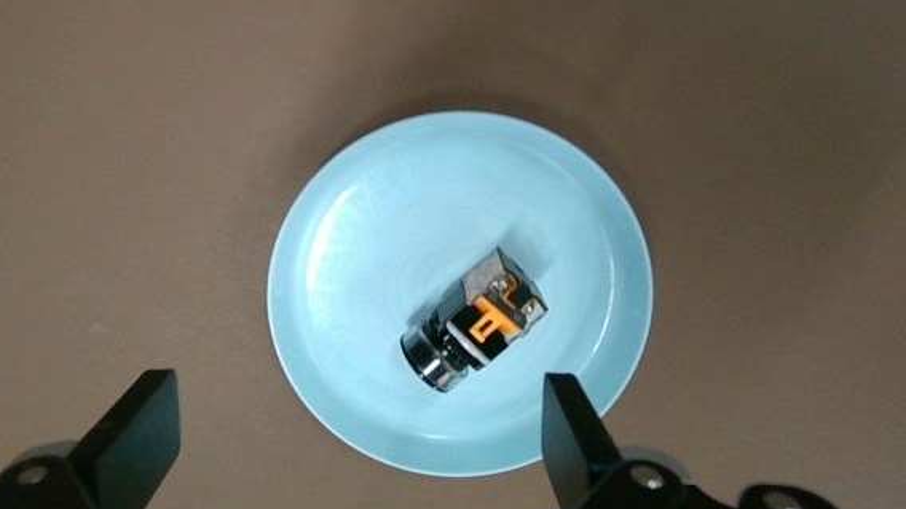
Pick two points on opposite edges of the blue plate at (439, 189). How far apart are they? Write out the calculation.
Real span ≈ 18.4 cm
Edge pixels: (303, 401), (613, 182)
Span in the image = √((613 - 303)² + (401 - 182)²) = 380 px
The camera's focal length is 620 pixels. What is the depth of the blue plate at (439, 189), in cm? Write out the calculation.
Distance = focal length · real span / span in the image = 620 · 18.4 / 380 = 30.0 cm
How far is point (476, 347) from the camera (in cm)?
27.9
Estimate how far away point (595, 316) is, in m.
0.310
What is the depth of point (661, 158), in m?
0.301
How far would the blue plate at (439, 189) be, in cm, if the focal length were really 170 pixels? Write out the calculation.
Distance = focal length · real span / span in the image = 170 · 18.4 / 380 = 8.2 cm
